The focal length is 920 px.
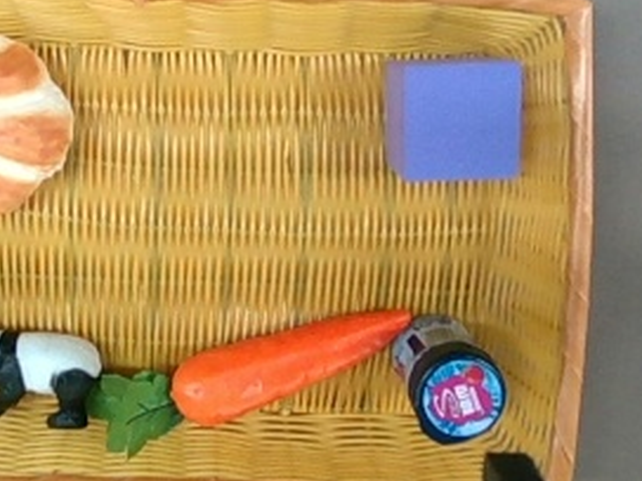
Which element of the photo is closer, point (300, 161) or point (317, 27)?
point (317, 27)

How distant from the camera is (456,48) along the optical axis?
1.670ft

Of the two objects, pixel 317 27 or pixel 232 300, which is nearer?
pixel 317 27

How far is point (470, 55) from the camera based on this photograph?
515 mm

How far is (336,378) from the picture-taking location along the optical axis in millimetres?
556

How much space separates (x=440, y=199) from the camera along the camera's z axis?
0.541 meters

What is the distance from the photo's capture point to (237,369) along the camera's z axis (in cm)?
52.4

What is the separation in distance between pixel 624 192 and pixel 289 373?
0.227 m

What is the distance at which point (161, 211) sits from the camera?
0.532 meters

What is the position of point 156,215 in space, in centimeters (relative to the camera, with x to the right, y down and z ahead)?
(-9.6, -1.5, 53.2)

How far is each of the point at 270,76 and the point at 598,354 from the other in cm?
26.4

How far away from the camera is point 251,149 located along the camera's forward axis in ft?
1.735

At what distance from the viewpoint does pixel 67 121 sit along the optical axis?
48.2 cm

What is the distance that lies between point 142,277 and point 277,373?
0.097 m

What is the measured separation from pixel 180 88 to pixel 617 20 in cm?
25.8

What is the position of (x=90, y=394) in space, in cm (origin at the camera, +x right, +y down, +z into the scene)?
(-13.3, 8.8, 52.7)

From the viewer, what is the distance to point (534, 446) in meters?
0.529

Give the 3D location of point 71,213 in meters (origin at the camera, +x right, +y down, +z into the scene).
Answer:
(-0.146, -0.016, 0.527)

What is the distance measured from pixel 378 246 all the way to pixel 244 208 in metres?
0.082

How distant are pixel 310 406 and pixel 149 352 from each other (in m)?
0.102
